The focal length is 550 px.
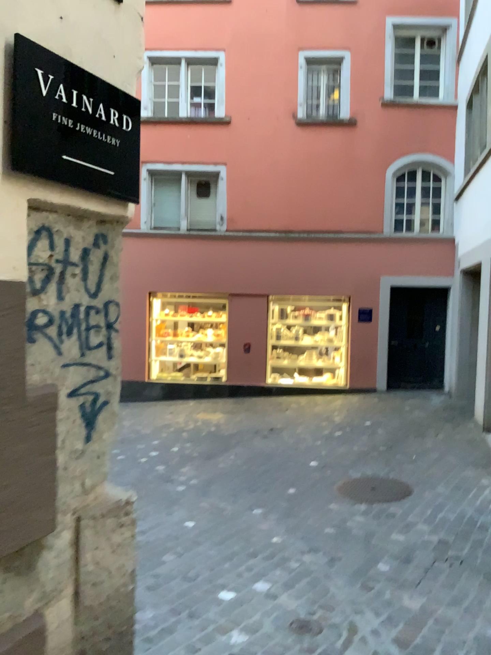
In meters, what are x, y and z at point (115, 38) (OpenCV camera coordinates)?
(-0.48, -1.05, 2.03)

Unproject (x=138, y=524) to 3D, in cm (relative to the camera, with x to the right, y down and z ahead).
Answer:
(-86, 164, 440)

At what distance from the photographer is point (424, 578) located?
3.48 m

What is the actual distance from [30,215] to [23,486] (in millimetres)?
878

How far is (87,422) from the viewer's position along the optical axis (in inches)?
82.0

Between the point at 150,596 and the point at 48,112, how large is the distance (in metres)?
2.67

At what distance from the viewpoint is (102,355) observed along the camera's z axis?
214cm

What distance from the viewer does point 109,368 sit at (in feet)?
7.15

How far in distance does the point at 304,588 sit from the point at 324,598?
16cm

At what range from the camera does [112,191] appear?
6.58 feet

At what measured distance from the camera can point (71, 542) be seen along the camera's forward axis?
2.00 m

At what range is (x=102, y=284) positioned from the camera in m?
2.11

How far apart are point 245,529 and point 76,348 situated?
9.23ft

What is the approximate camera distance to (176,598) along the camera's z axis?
312 cm

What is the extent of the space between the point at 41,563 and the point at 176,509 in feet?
9.89

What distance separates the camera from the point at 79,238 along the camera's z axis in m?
1.99

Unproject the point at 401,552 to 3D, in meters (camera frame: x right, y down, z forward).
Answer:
(1.11, 1.64, 3.86)
